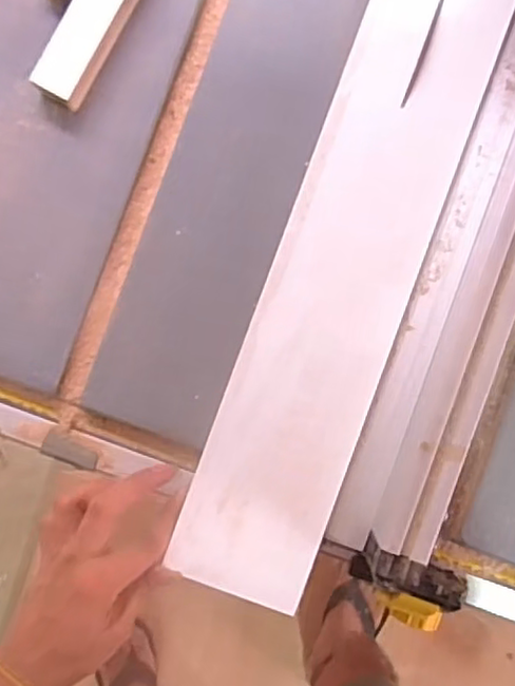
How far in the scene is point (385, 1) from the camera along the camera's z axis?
0.513 meters

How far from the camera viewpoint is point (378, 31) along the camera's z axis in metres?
0.512

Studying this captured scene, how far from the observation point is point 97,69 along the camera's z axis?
53.9 cm

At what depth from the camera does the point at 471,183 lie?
505mm

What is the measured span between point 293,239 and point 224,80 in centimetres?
13.2

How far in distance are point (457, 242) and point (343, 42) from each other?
0.166 m

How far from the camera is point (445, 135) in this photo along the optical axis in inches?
19.58

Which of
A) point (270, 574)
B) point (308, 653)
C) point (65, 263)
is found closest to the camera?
point (270, 574)

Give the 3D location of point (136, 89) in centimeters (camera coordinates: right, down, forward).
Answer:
(-8.8, -18.8, 54.4)

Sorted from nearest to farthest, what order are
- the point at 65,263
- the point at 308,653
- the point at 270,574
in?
1. the point at 270,574
2. the point at 65,263
3. the point at 308,653

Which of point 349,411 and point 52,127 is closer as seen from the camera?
point 349,411

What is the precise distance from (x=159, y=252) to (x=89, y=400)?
4.81 inches

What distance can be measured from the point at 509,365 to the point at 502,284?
0.103 m

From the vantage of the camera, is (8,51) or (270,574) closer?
(270,574)

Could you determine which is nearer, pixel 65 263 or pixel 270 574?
pixel 270 574

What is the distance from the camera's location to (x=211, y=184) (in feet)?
1.727

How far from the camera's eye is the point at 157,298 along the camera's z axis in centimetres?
52.9

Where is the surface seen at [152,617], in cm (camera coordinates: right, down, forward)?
(-18.8, 50.3, 125.4)

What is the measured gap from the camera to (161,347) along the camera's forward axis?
0.527 meters

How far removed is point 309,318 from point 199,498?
0.151 metres

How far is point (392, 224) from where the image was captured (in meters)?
0.499

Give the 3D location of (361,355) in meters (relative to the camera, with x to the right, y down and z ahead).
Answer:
(0.076, 0.010, 0.493)

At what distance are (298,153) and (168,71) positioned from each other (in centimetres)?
12.3
